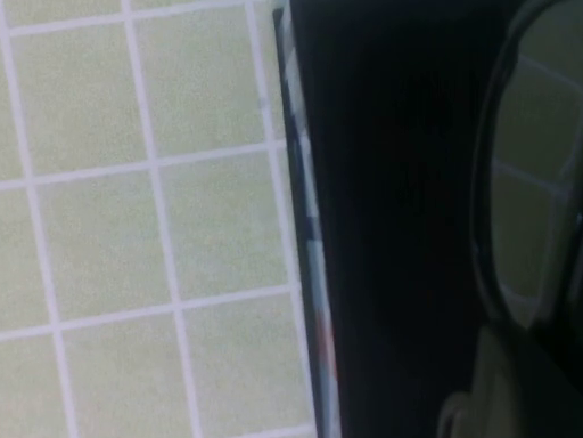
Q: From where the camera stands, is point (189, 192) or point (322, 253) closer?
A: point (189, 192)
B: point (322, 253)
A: B
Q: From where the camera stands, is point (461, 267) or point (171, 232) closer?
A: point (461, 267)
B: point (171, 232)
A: A
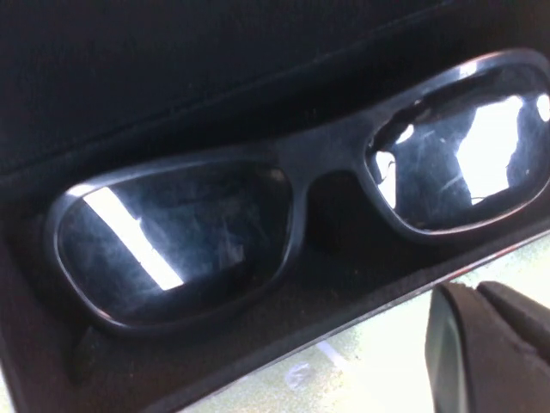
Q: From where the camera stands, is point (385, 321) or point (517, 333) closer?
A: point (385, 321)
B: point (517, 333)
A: B
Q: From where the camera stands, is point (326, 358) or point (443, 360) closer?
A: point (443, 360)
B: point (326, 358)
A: A
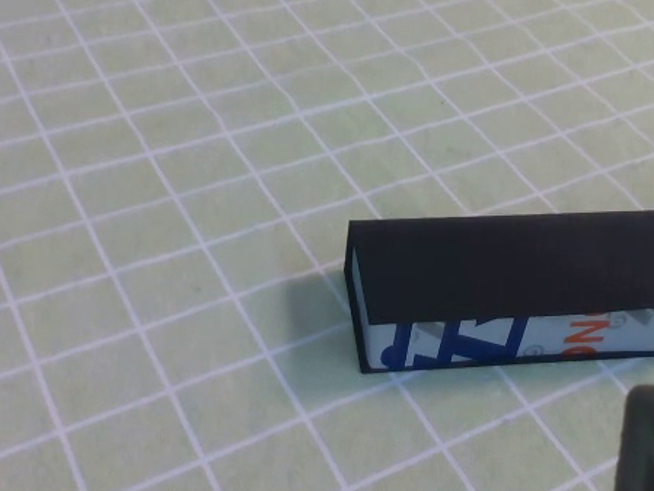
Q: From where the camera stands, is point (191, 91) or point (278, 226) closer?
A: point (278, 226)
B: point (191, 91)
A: A
